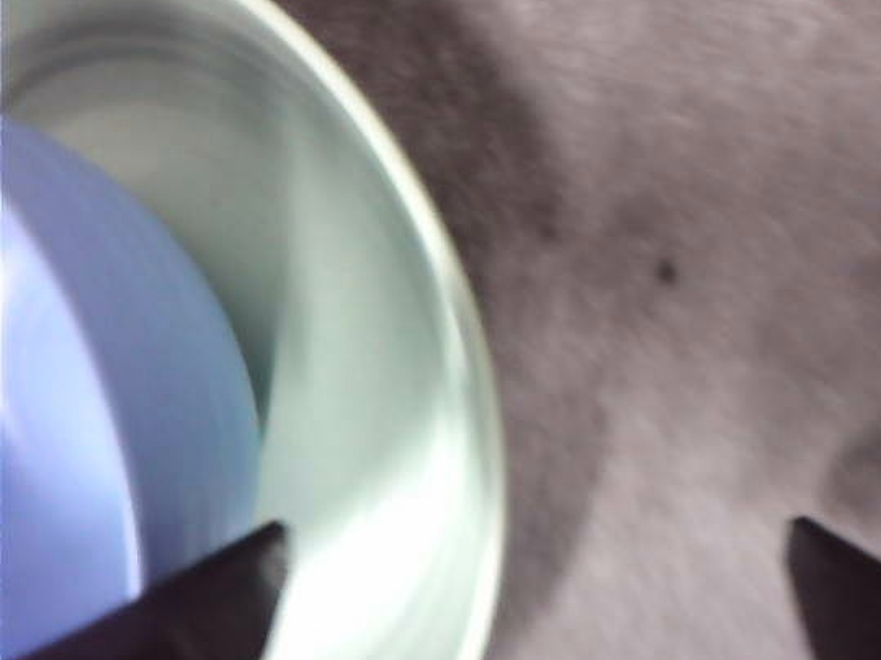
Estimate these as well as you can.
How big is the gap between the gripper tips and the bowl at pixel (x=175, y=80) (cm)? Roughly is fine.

13

